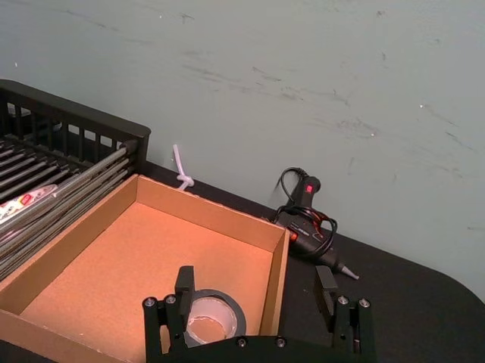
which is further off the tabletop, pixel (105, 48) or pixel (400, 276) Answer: pixel (105, 48)
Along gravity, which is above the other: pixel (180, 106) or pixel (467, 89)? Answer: pixel (467, 89)
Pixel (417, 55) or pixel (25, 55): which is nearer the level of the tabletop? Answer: pixel (25, 55)
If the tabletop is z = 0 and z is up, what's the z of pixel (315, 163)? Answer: ~8.9 centimeters
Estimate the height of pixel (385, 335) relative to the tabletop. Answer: ~0.0 centimeters
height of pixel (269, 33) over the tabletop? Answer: ~22.9 centimeters
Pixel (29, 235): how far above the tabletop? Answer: ~5.8 centimeters
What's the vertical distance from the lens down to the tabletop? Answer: ~24.3 centimeters
